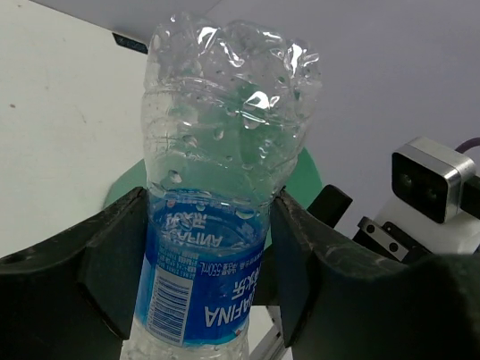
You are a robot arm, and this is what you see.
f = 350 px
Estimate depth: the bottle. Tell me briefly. Roughly 12.7 cm.
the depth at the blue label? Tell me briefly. About 12.3 cm from the camera.
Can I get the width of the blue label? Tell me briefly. My estimate is 4.3 cm.
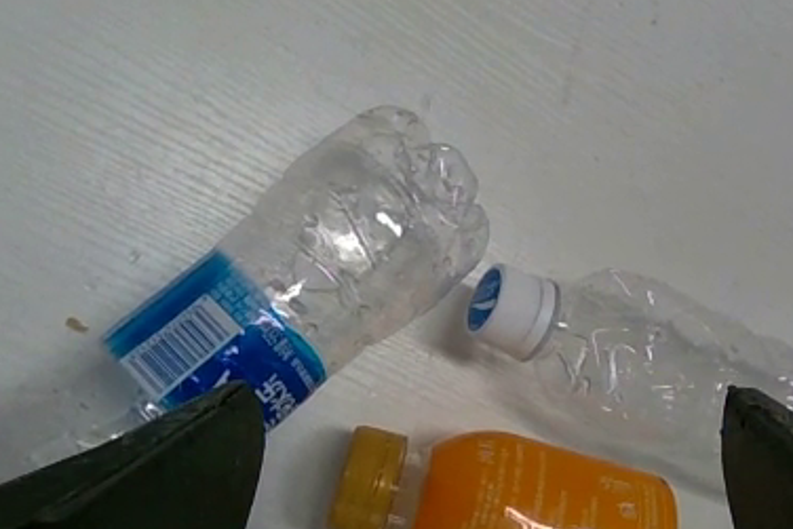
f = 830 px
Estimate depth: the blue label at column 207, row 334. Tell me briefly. Roughly 23.7 cm.
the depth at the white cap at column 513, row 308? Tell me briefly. About 29.2 cm from the camera.
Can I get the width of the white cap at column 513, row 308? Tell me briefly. My estimate is 3.1 cm.
